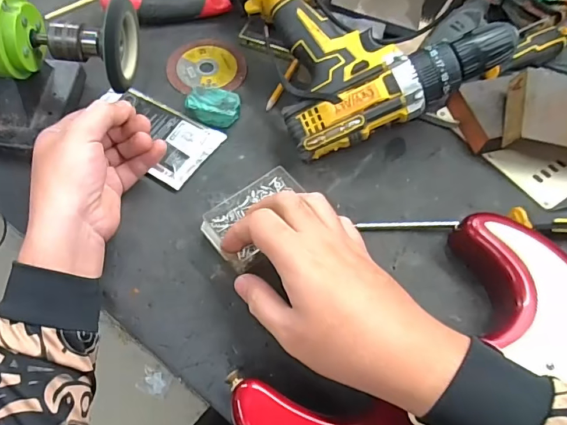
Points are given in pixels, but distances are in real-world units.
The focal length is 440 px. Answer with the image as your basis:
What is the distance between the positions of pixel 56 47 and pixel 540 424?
16.85 inches

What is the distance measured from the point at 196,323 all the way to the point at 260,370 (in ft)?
0.214

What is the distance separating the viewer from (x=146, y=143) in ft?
1.213

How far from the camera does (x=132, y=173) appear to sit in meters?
0.397

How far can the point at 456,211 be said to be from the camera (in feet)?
1.448

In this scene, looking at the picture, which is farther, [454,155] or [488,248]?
[454,155]

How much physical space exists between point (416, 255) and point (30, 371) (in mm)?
331

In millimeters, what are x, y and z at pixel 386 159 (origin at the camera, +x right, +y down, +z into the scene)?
(98, -52, 469)

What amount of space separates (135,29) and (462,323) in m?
0.386

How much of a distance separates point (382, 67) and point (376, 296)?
0.709 ft

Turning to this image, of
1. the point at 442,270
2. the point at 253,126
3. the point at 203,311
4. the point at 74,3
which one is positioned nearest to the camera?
the point at 203,311

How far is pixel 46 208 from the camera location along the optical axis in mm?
300

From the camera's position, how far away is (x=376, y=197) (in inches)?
17.48

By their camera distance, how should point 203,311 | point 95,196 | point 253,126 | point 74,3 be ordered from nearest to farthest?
point 95,196 < point 203,311 < point 253,126 < point 74,3

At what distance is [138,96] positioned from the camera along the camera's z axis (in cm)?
46.4

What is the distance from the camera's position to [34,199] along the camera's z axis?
1.019 feet

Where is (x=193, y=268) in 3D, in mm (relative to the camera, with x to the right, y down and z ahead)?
(-81, 50, 383)

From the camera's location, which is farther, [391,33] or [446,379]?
[391,33]

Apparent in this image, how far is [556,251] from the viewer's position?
0.383m

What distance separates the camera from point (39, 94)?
422 mm

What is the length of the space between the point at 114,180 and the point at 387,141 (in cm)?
27.7

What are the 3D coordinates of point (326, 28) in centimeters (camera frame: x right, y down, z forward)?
(3.5, -17.0, 43.2)

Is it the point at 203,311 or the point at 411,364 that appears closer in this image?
the point at 411,364
